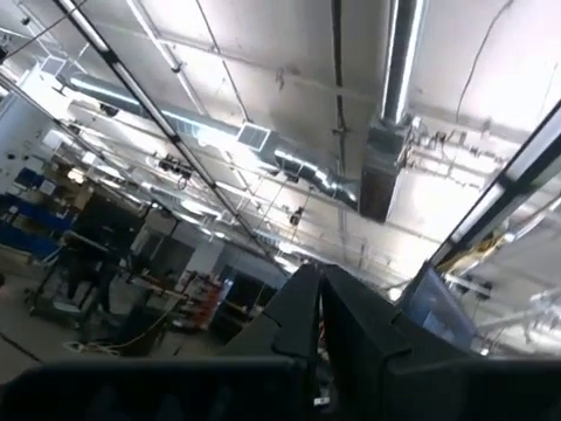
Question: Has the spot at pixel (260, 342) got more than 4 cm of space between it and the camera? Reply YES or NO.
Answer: YES

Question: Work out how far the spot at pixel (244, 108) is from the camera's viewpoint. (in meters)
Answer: 3.835 m

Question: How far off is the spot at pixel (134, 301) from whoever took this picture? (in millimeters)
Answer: 5119 mm

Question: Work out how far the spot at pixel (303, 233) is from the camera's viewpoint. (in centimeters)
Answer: 551.5 cm

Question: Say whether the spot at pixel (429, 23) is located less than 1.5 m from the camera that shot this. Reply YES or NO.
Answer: NO

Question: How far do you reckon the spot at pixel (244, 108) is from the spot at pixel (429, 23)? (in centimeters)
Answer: 201.0 cm

